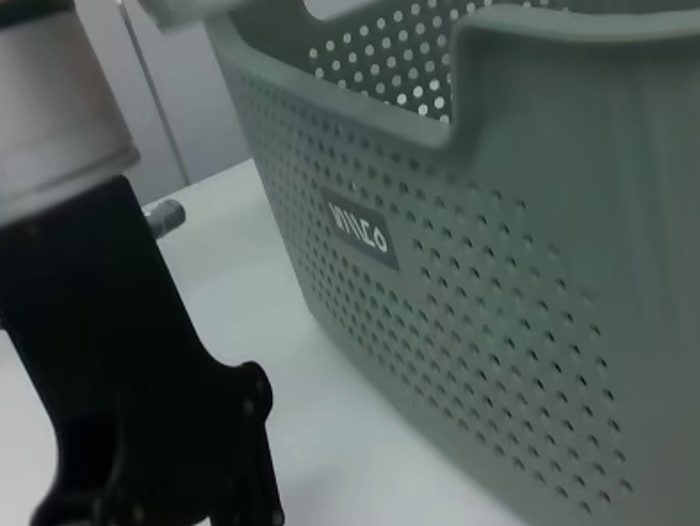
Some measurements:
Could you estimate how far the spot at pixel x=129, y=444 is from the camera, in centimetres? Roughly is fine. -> 30 centimetres
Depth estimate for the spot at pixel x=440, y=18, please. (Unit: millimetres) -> 558 millimetres
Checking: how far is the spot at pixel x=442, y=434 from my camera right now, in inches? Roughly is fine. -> 16 inches
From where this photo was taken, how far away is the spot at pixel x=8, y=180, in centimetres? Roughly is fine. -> 28 centimetres
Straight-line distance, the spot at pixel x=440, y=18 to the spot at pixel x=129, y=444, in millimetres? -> 332 millimetres
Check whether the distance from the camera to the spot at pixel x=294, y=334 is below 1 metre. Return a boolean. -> true
